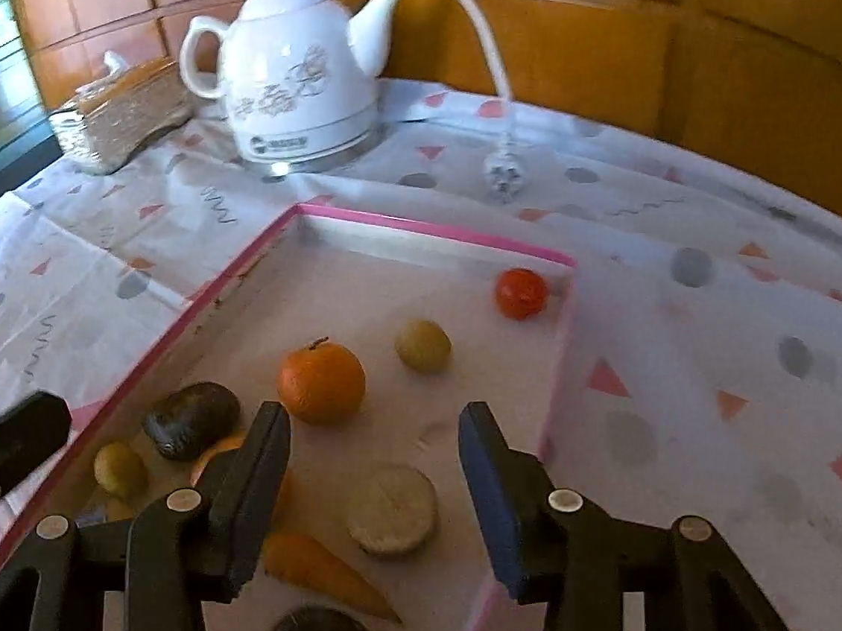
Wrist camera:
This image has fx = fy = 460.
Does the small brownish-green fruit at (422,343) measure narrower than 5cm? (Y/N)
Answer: Y
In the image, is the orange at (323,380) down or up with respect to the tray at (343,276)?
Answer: down
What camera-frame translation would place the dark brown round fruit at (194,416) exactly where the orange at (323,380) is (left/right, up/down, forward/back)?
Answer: right: 5.7cm, up: 1.8cm, forward: 0.4cm
